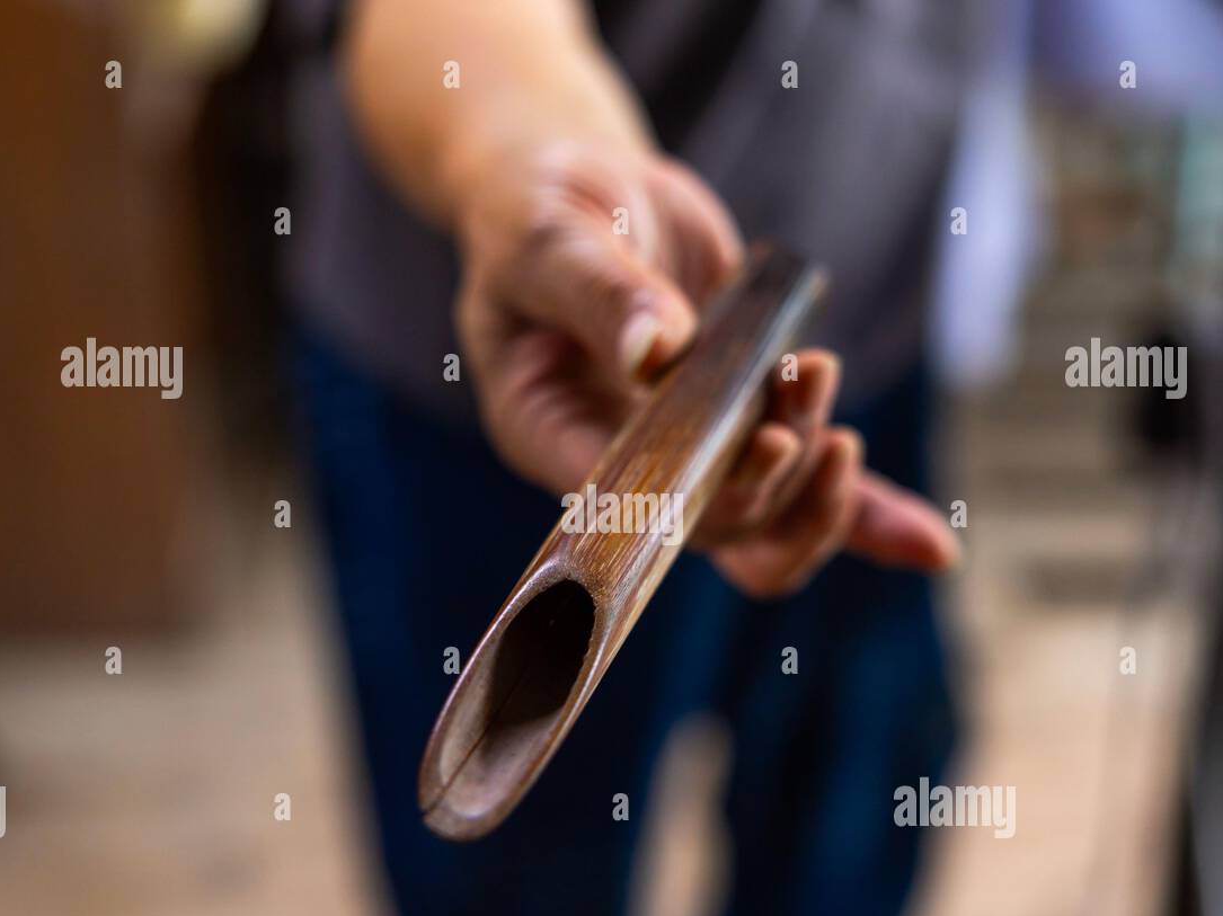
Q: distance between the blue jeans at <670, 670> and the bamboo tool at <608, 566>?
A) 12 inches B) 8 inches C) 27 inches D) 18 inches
C
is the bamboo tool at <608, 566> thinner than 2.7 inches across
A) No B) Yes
B
